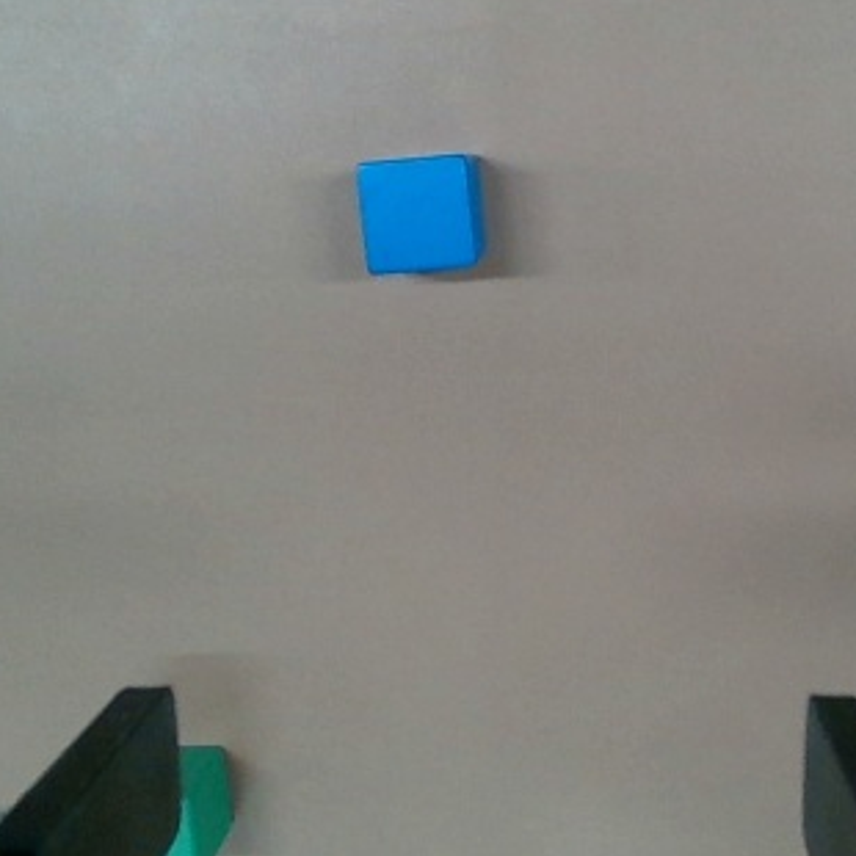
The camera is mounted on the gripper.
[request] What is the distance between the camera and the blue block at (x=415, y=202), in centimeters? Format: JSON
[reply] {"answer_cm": 47.3}
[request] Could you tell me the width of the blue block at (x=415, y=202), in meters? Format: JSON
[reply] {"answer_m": 0.053}
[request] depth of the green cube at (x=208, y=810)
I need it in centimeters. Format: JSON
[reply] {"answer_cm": 55.2}
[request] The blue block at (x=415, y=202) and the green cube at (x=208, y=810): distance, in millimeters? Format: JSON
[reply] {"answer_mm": 338}
